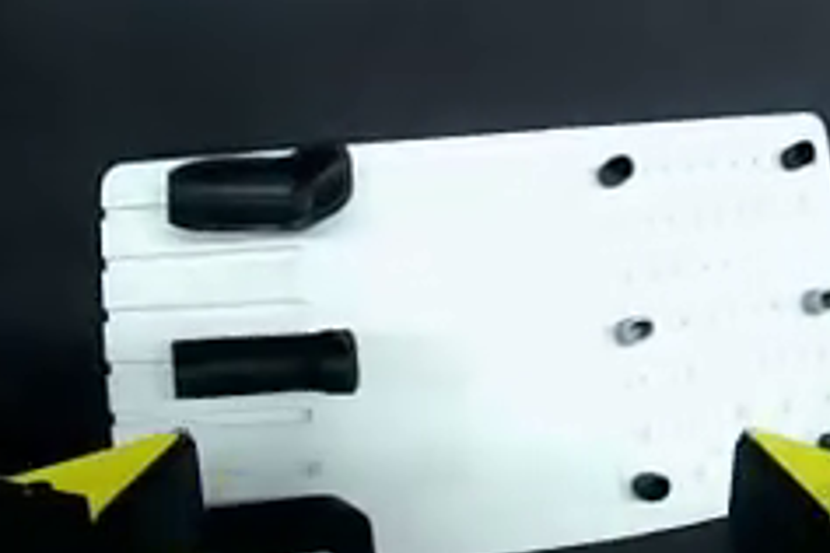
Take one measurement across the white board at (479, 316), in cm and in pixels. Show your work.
Real span ≈ 15.6 cm
Opposite edges: (465, 136), (499, 551)
Span in pixels = √((499 − 465)² + (551 − 136)²) = 416 px
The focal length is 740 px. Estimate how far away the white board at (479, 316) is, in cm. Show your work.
Distance from the camera = focal length × real span / span in pixels = 740 × 15.6 / 416 = 27.8 cm
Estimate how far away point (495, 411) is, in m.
0.26
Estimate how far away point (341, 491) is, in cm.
24.6
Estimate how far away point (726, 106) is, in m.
0.30
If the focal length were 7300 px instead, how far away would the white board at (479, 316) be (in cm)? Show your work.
Distance from the camera = focal length × real span / span in pixels = 7300 × 15.6 / 416 = 273.8 cm
